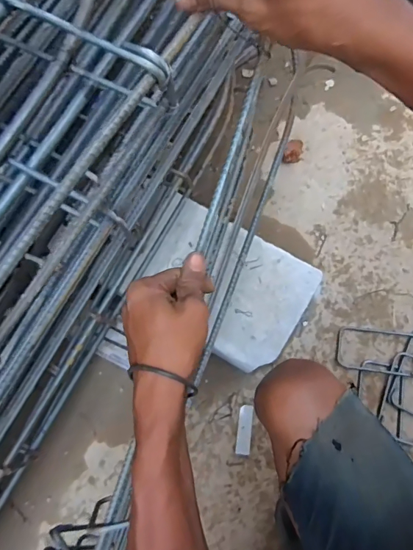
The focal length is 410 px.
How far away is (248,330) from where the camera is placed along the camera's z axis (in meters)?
0.638

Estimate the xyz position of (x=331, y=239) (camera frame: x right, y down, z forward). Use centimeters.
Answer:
(23.3, -6.5, 76.6)

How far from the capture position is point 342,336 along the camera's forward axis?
2.311 ft

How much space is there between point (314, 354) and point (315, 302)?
3.63 inches

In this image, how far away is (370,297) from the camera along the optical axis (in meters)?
0.724

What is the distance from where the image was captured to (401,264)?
29.11 inches

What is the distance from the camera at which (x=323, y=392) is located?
399mm

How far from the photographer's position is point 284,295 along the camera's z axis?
2.140ft

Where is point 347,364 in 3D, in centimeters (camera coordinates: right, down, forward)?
(24.1, 15.3, 68.4)

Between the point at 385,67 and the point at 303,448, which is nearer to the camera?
the point at 385,67

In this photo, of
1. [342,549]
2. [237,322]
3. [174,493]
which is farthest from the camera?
[237,322]

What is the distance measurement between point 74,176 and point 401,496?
39.3 cm

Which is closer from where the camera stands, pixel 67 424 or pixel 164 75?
pixel 164 75

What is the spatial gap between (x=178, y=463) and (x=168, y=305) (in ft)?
0.396

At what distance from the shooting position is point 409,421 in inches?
25.42

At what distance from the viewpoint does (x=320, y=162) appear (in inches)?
32.06

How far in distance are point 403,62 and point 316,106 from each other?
2.114 feet

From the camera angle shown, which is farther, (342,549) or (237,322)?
(237,322)

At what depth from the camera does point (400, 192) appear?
0.787m

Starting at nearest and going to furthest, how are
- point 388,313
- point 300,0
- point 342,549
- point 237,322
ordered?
1. point 300,0
2. point 342,549
3. point 237,322
4. point 388,313

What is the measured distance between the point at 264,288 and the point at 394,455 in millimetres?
324

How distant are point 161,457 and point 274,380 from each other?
0.567 ft

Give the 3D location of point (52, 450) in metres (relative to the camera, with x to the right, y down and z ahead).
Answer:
(-0.246, 0.281, 0.660)
